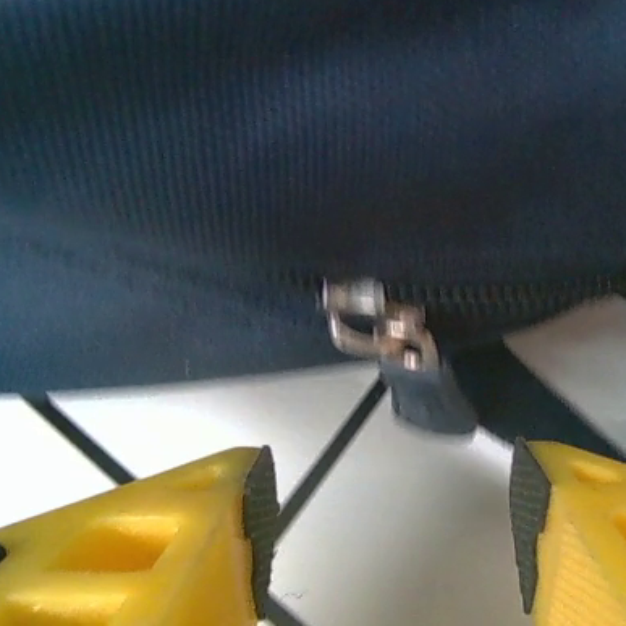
How much distance separates the camera from the bag at (183, 91)?
(A) 0.069m
(B) 0.040m
-> A
How much distance separates the camera from the zipper slider at (429, 400)?
(A) 0.112m
(B) 0.233m
-> A
Relative to my fingertips, how far to the side is the bag at (183, 91)?
(A) 0.023m left
(B) 0.023m right
-> A
